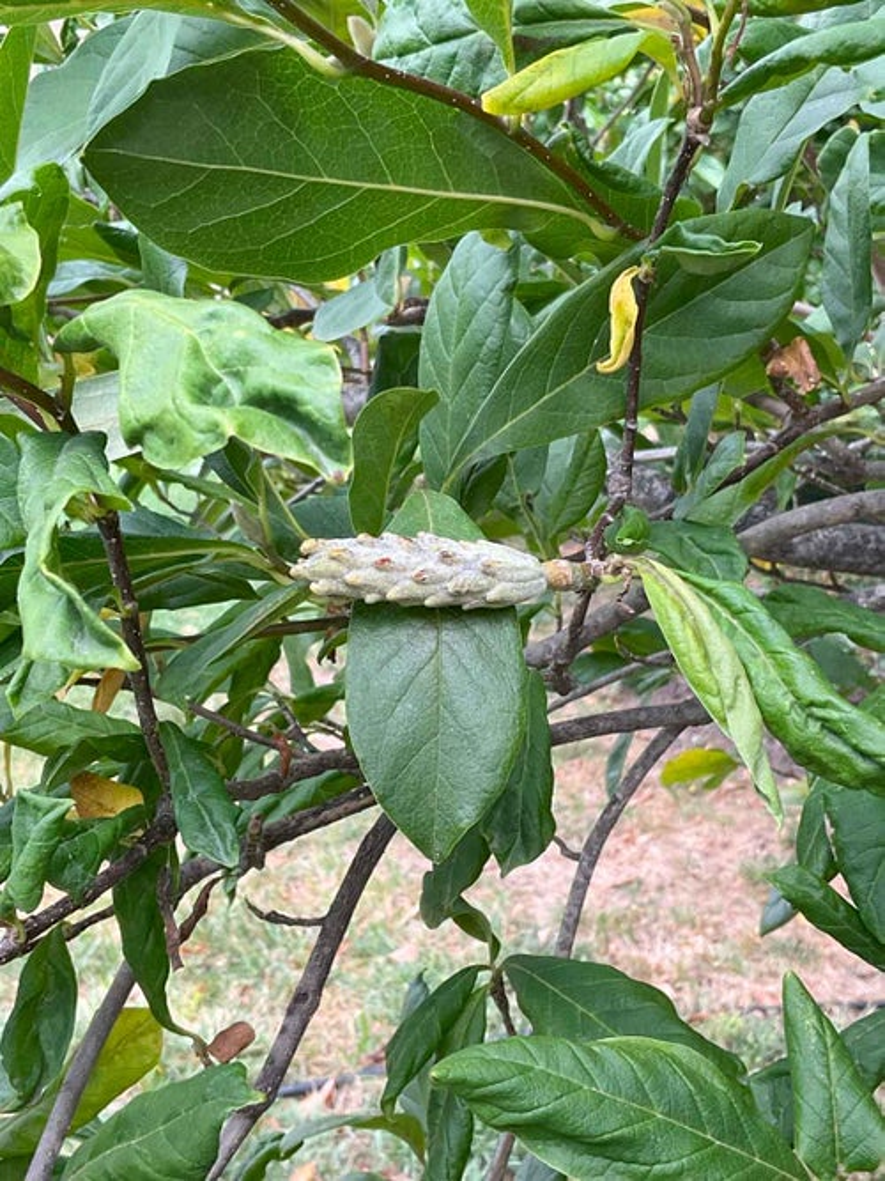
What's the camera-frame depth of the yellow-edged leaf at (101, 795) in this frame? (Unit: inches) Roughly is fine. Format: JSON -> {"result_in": 24}
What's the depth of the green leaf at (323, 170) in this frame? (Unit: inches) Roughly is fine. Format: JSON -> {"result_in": 20}
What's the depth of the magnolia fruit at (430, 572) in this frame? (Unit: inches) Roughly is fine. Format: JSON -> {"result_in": 19}
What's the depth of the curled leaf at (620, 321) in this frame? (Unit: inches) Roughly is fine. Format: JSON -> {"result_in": 19}
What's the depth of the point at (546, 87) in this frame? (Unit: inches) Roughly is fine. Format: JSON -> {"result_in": 18}
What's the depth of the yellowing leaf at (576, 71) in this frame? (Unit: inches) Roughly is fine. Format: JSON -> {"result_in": 18}
